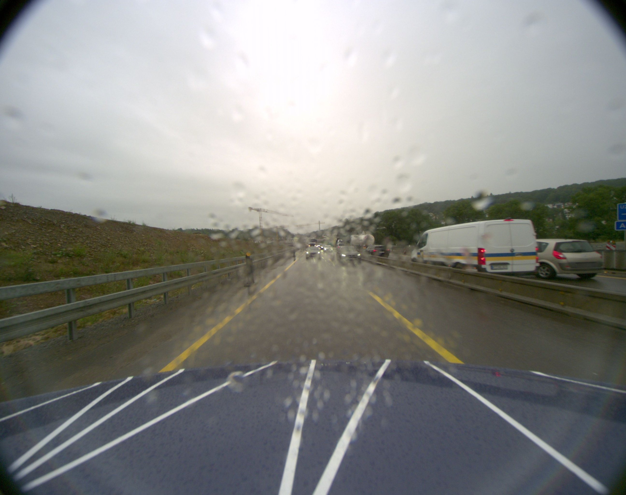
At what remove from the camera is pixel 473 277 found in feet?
23.2

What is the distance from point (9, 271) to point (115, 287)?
21.3 feet

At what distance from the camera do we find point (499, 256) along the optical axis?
6761 mm

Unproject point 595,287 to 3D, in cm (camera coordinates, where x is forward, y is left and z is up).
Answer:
(740, -947, -127)

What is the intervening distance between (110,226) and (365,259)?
810 inches

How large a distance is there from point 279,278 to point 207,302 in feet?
17.1

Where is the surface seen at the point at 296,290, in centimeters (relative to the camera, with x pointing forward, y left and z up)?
(861, 70, -158)

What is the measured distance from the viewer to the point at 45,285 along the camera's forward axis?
25.4 feet

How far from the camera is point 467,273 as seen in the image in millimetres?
8110

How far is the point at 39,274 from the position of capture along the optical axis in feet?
26.4

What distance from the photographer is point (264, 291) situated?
8799 mm

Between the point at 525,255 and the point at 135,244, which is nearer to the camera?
the point at 525,255

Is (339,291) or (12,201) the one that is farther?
(12,201)

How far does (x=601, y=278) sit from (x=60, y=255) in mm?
21056

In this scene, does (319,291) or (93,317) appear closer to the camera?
(93,317)

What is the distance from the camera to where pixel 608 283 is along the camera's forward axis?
8.03 m

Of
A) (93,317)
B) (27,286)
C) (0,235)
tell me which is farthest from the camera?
(0,235)

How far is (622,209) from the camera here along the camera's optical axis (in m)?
11.8

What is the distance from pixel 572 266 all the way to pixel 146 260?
20.1 metres

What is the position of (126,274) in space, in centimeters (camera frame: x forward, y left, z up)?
(1090, 932, -120)

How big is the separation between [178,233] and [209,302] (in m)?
20.0

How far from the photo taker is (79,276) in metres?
9.13

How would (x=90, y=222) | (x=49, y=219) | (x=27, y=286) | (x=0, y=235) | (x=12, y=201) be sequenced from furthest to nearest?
(x=90, y=222) → (x=49, y=219) → (x=12, y=201) → (x=0, y=235) → (x=27, y=286)
